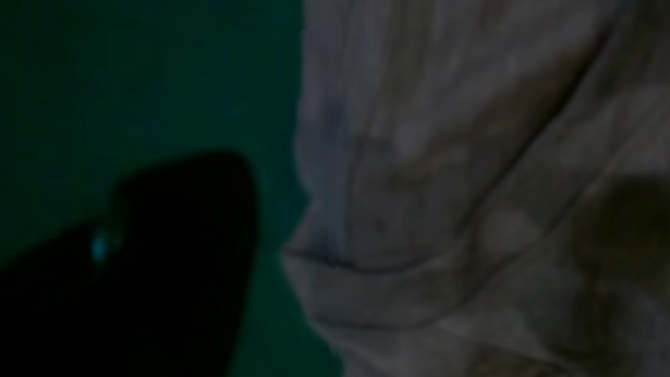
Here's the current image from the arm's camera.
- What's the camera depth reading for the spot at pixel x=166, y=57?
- around 193mm
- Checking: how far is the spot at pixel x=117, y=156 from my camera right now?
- around 221mm
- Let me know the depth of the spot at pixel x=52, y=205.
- around 245mm
